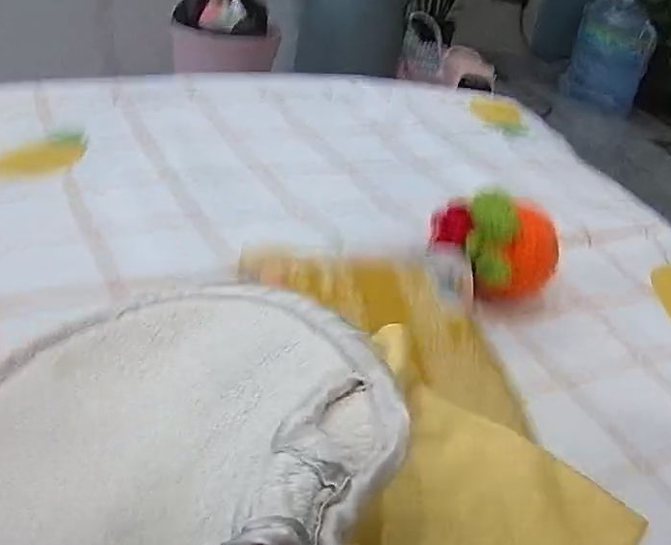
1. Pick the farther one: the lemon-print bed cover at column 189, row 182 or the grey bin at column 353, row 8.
The grey bin.
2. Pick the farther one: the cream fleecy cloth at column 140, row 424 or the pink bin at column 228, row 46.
The pink bin.
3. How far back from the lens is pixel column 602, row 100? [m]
2.395 m.
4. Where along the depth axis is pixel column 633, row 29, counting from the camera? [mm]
2258 mm.
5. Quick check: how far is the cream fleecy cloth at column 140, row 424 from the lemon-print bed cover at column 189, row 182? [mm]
203 mm.
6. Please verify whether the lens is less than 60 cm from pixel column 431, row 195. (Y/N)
Y.
